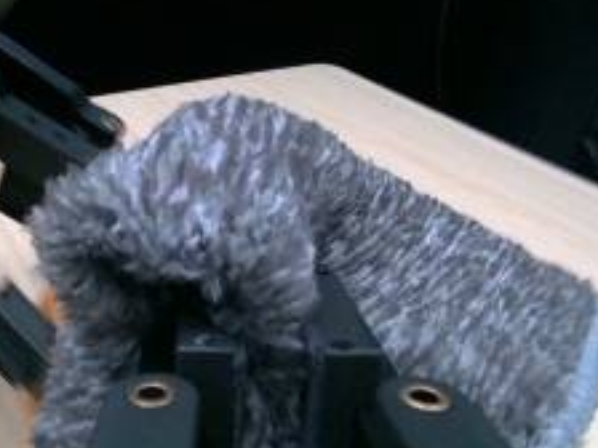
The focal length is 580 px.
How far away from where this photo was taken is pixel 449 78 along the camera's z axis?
1646 millimetres

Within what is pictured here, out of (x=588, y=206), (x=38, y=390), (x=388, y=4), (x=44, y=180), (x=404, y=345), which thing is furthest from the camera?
(x=388, y=4)

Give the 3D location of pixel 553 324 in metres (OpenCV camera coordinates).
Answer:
(0.051, 0.021, 0.129)

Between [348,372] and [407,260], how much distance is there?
53 millimetres

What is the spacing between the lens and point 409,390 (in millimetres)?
72

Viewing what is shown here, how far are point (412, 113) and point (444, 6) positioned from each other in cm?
102.8

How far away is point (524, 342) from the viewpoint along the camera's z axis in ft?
0.402

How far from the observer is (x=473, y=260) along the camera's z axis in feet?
0.435

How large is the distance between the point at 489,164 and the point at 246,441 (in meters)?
0.507

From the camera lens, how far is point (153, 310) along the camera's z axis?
0.274 feet

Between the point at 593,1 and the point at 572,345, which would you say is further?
the point at 593,1

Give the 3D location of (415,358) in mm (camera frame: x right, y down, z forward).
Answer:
(20, 24, 108)

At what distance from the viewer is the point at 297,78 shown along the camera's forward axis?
671 mm

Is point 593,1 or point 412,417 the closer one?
point 412,417

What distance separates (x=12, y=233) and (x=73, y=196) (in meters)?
0.312

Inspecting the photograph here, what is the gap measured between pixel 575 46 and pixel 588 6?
89 mm

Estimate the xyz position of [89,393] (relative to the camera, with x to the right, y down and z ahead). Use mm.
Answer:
(-31, 25, 81)

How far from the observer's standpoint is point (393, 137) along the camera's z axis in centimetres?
56.9

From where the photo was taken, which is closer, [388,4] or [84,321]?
[84,321]

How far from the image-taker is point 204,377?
7.3cm

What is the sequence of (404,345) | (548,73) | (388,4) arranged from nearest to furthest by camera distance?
(404,345), (388,4), (548,73)

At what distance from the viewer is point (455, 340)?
116 millimetres

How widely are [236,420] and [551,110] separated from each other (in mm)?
1706
